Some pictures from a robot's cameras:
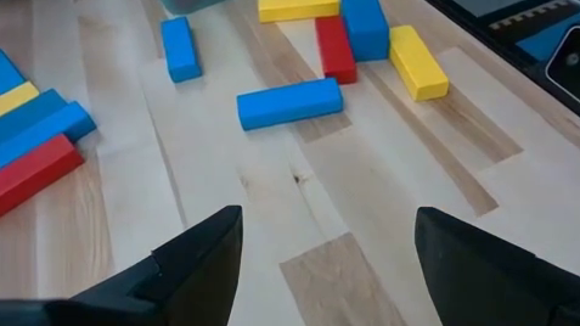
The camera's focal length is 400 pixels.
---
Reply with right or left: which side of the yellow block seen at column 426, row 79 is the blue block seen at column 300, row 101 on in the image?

Left.

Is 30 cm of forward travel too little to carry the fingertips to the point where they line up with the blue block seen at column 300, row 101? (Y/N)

N.

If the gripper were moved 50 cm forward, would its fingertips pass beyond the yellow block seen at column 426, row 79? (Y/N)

Y.

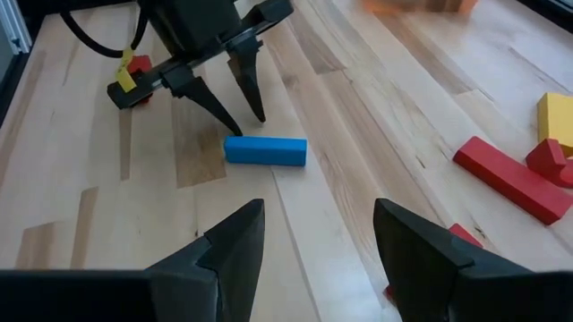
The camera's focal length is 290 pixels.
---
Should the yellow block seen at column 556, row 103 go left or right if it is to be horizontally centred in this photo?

Left.

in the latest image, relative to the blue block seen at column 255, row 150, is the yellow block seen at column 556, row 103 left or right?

Right.

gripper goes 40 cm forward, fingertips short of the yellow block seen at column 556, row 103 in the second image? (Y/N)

N.

